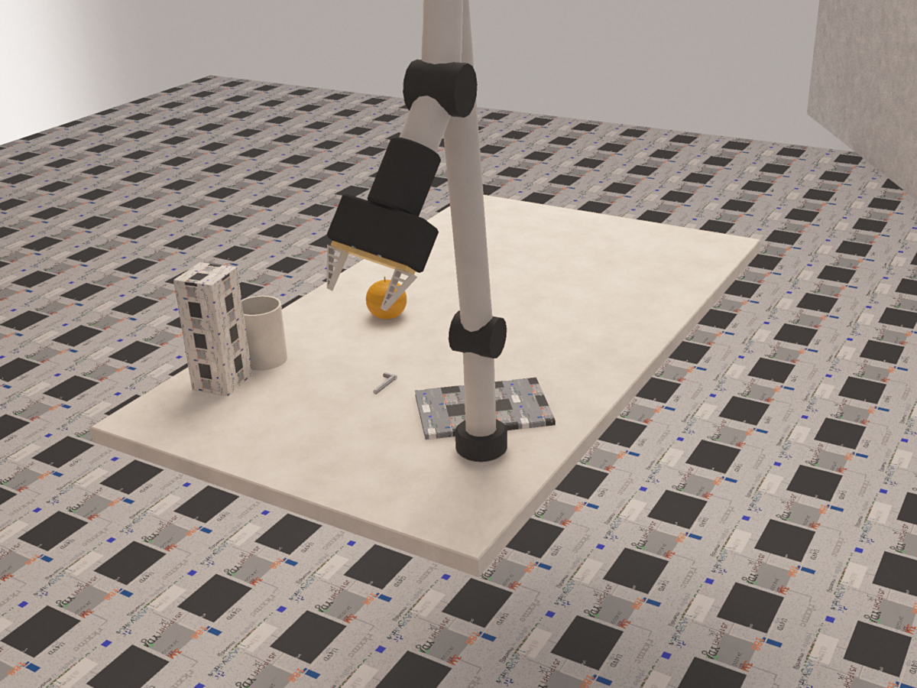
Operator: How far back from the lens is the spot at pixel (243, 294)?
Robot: 4.35 m
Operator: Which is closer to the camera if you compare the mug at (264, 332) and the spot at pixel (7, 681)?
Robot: the mug at (264, 332)
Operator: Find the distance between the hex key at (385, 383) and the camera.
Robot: 1.75 m
